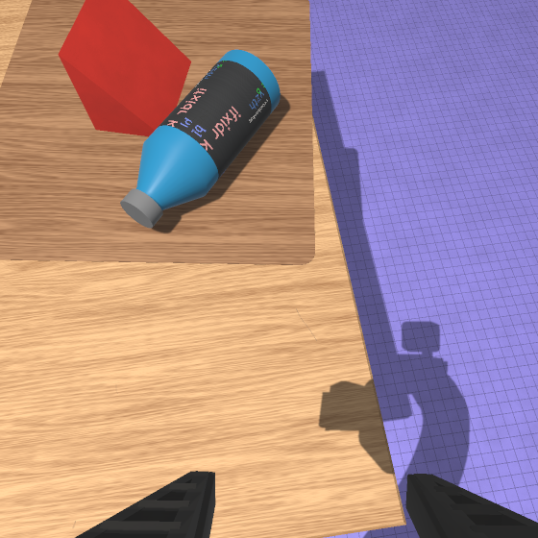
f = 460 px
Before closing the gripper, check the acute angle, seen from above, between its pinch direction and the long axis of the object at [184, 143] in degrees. About 59 deg.
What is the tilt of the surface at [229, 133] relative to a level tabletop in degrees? About 57 deg.
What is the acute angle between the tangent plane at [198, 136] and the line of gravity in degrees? About 64 deg.
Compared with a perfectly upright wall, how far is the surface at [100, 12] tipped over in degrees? About 39 deg.
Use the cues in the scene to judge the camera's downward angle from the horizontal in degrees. About 65 deg.
